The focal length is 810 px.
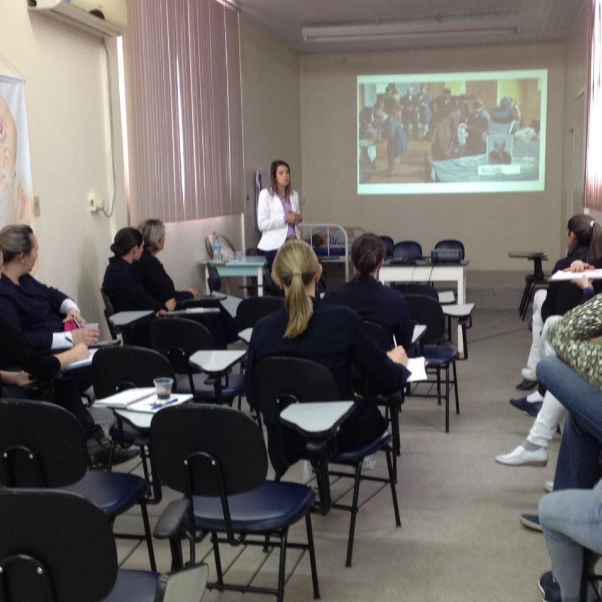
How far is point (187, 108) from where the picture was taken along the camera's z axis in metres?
7.31

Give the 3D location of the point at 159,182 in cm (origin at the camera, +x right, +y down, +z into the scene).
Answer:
(-115, -97, 670)

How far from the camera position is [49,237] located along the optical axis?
5190mm

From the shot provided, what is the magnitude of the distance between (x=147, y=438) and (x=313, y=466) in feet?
2.12

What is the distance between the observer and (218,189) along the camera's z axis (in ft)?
26.9

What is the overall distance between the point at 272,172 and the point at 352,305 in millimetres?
3946

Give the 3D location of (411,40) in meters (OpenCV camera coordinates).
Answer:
(1.39, -3.28, 10.39)

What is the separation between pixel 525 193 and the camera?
11.0m

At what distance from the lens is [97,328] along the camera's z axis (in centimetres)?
418

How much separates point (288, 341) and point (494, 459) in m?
1.74

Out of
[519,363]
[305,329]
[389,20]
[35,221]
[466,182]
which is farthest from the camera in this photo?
[466,182]

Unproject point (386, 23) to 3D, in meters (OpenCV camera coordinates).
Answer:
(0.96, -3.11, 9.26)

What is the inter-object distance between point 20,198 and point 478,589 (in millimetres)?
3443

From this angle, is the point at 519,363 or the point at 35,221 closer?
the point at 35,221

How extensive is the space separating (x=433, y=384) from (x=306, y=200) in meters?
6.19

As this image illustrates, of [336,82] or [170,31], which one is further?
[336,82]

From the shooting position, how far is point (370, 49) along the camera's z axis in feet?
36.1

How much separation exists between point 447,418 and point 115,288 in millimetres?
2259

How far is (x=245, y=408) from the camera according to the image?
17.9ft

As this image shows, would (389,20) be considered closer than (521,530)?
No

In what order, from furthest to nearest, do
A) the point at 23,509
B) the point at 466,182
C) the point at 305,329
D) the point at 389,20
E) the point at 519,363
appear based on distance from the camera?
the point at 466,182 → the point at 389,20 → the point at 519,363 → the point at 305,329 → the point at 23,509

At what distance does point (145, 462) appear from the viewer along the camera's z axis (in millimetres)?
3495

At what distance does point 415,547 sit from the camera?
310 cm
